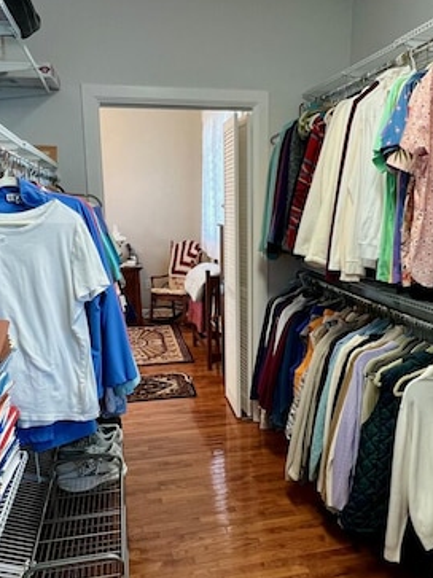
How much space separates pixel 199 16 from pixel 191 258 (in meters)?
3.65

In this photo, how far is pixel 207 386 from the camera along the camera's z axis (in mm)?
4426

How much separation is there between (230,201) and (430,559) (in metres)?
2.59

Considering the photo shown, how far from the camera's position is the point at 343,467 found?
2.16 m

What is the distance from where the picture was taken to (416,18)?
2.58m

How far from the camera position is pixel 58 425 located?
182cm

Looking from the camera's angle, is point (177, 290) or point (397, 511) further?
point (177, 290)

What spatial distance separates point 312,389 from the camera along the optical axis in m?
2.46

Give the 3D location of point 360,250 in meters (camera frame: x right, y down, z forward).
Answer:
(0.57, -0.14, 2.04)

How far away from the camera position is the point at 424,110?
1755 millimetres

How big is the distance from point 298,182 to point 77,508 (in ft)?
5.97

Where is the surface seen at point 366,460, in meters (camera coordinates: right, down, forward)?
(0.59, 0.68, 2.00)

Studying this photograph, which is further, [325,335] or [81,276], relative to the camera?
[325,335]

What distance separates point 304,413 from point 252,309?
3.62 ft

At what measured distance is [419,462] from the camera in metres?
1.87

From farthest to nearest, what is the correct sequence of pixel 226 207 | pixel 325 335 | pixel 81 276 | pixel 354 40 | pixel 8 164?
pixel 226 207
pixel 354 40
pixel 325 335
pixel 8 164
pixel 81 276

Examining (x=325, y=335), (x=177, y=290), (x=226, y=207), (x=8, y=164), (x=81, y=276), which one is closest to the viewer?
(x=81, y=276)

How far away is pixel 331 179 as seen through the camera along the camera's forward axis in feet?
7.63

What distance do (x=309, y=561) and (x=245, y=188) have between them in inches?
87.5

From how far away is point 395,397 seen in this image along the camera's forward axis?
1945mm

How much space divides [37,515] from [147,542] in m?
0.67

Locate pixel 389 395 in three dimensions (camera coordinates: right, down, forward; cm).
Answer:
(67, 42, 199)
